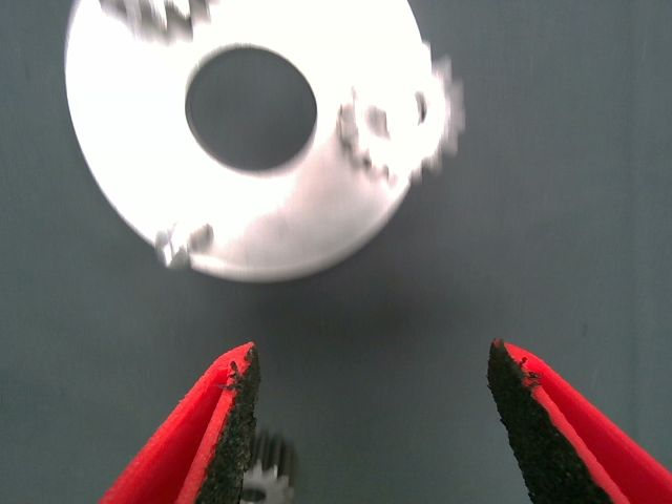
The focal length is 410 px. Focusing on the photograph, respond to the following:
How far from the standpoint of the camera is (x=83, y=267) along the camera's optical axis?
0.178m

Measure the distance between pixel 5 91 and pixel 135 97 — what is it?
5.2 cm

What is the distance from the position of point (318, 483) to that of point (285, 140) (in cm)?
18.9

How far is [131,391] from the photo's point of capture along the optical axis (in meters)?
0.203

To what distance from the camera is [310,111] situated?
15.8cm

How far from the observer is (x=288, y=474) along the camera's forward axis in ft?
0.676

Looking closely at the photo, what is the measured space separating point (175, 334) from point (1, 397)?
98 mm

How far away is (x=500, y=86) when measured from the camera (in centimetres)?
16.0

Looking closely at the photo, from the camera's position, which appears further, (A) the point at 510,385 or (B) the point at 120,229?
(B) the point at 120,229

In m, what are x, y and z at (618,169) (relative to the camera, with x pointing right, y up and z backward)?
(0.122, 0.039, -0.175)

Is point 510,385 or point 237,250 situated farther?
point 237,250

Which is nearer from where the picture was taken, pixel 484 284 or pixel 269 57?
pixel 269 57

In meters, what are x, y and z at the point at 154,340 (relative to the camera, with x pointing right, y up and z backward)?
(-0.088, -0.039, -0.193)

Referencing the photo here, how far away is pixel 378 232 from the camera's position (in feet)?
0.587

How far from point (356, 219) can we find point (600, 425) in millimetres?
118

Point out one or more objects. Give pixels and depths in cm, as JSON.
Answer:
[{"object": "disc", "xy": [316, 216], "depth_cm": 16.8}, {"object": "loose gear", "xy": [267, 467], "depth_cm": 20.0}]

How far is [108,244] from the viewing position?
0.175 m

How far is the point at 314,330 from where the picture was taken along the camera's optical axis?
0.195 metres
